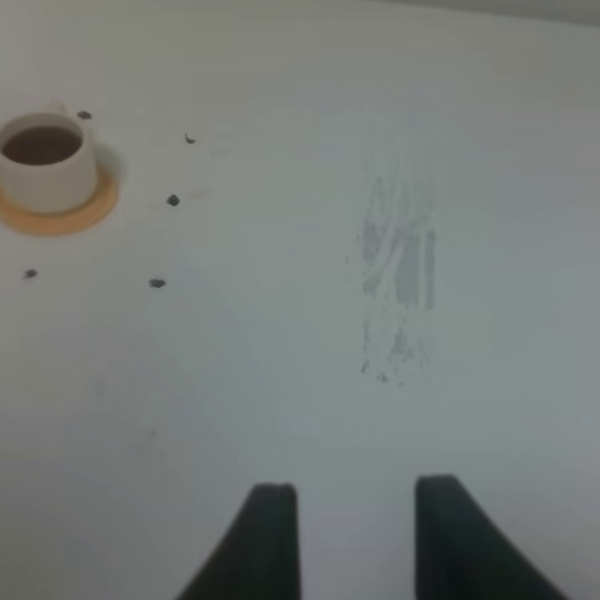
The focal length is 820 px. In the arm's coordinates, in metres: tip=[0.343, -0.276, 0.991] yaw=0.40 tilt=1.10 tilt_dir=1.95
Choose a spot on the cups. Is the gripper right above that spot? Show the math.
Cups: pixel (42, 159)
Where the gripper would land: below the image
Offset right in the image ≈ -0.152 m
Offset up in the image ≈ 0.344 m
Image right, in the arm's axes = (cos(yaw), sin(yaw)) = (cos(0.40), sin(0.40)) = (0.921, 0.389)
Image up, in the arm's axes = (-sin(yaw), cos(yaw)) = (-0.389, 0.921)
Move = offset right · image right + offset up · image up = -0.152 · (0.921, 0.389) + 0.344 · (-0.389, 0.921) = (-0.274, 0.258) m
New position = tip + move = (0.343, -0.276) + (-0.274, 0.258) = (0.069, -0.018) m
Length of the move = √((-0.274)² + 0.258²) = 0.376 m
Lined up (within 0.02 m)? 0.376 ≥ 0.02, so no
